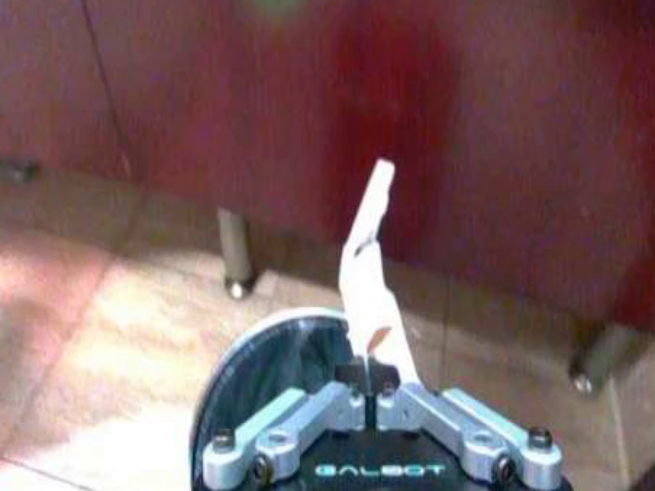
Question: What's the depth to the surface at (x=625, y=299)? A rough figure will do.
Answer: 57 centimetres

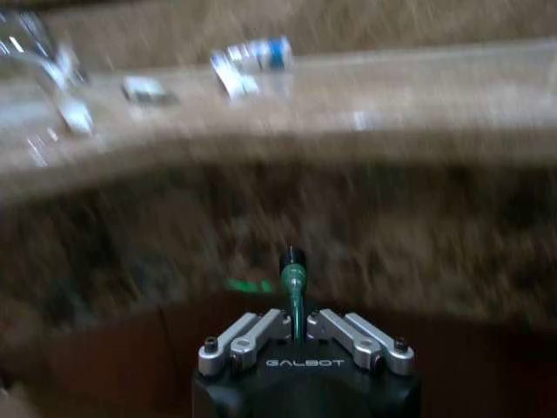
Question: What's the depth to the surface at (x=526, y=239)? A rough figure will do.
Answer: 32 centimetres

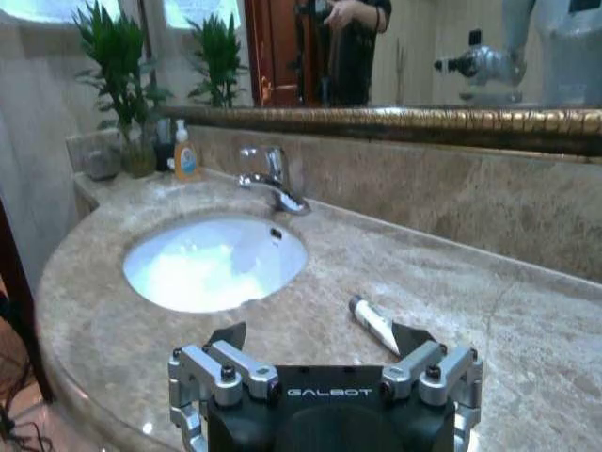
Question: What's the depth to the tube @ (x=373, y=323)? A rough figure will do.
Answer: 37 centimetres

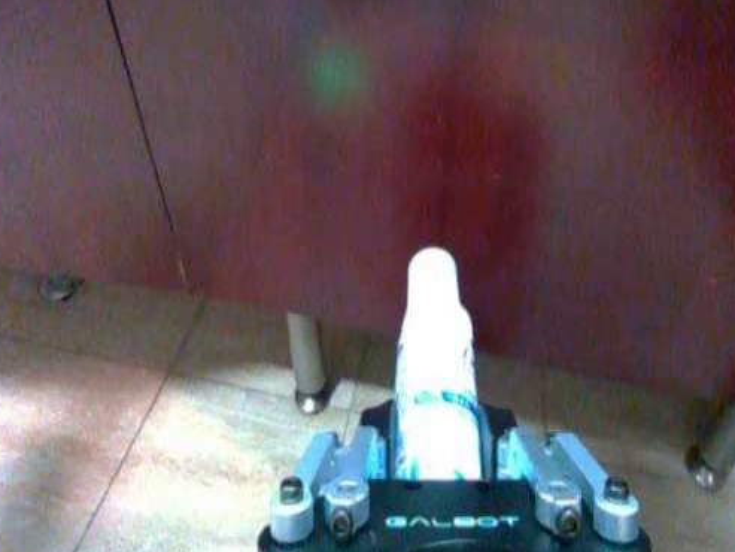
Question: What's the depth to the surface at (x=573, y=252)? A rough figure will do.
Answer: 47 centimetres

